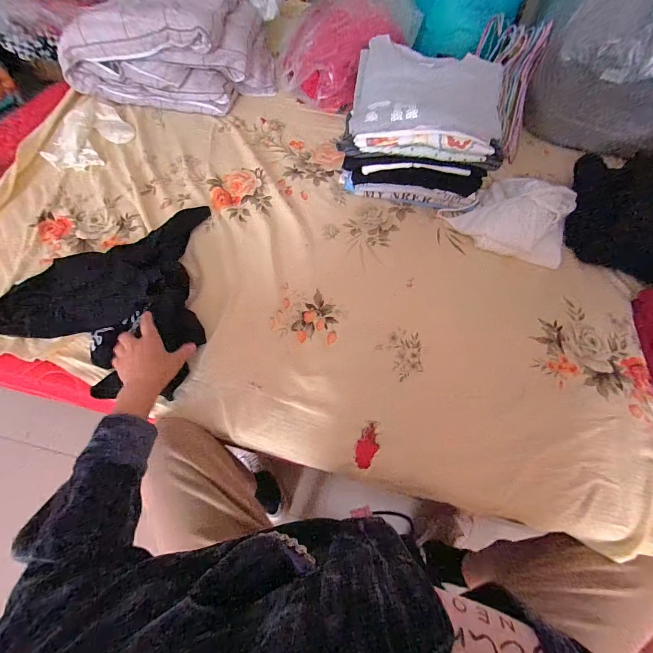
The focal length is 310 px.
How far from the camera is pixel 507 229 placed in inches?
25.38

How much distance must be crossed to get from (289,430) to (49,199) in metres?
0.80

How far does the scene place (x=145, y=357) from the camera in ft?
1.43

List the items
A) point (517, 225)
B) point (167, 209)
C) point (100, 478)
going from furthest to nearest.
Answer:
1. point (167, 209)
2. point (517, 225)
3. point (100, 478)

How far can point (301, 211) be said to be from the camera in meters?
0.74

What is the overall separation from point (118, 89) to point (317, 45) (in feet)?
2.00

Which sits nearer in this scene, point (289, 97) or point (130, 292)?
point (130, 292)

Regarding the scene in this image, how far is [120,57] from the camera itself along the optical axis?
2.955 feet

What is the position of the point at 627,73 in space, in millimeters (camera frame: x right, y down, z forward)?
(605, -509, 621)

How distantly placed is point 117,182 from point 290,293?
546 millimetres

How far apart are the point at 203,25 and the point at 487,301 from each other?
1.01 meters

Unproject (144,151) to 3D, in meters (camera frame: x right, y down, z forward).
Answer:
(-0.485, -0.466, 0.824)

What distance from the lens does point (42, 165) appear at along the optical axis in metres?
0.78

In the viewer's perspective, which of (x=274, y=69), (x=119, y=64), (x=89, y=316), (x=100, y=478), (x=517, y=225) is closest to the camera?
(x=100, y=478)

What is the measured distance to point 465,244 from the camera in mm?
686

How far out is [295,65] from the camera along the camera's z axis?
887 millimetres

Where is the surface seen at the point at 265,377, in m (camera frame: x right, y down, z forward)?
(-0.105, 0.088, 0.530)

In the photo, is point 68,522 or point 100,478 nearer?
point 68,522

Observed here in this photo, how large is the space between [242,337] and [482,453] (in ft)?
1.48

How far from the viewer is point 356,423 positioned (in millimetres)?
506

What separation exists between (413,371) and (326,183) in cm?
52.9

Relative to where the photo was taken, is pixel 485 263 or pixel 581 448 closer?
pixel 581 448

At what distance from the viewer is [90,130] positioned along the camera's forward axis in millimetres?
854
